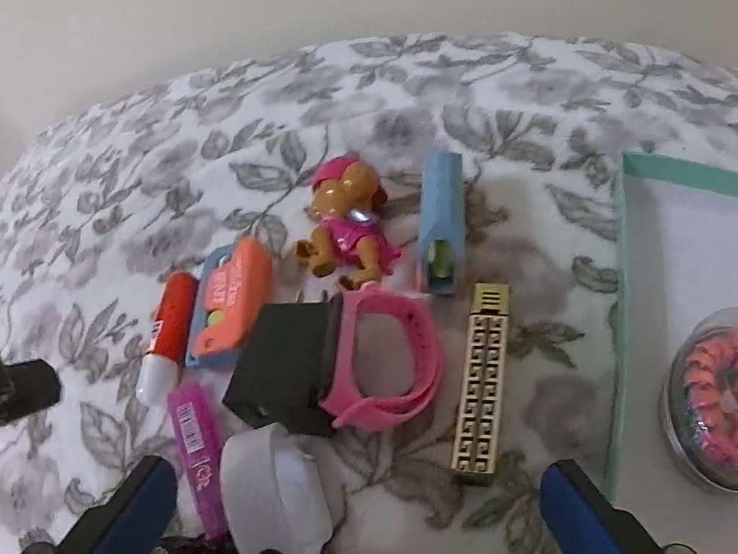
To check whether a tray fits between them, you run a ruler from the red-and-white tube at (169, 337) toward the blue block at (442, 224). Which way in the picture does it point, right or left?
right

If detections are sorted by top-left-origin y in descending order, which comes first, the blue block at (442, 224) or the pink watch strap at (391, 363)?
the pink watch strap

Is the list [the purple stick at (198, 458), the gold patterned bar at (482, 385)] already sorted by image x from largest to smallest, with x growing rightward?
no

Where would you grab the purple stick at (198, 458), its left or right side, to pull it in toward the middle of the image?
right

